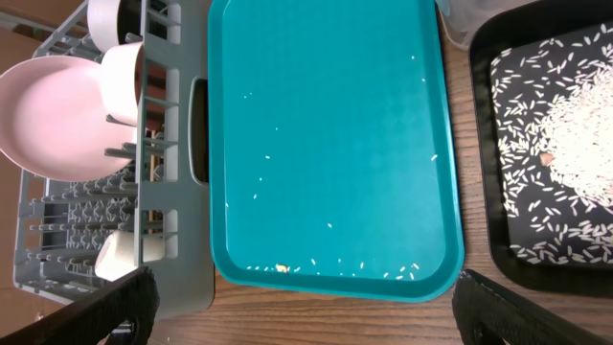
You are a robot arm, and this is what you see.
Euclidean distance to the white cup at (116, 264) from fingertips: 13.9 inches
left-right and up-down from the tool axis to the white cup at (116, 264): 8.7 inches to the left; 7.0 inches down
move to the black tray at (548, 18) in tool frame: 6.5 inches to the right; 3.1 inches up; 6.5 inches forward
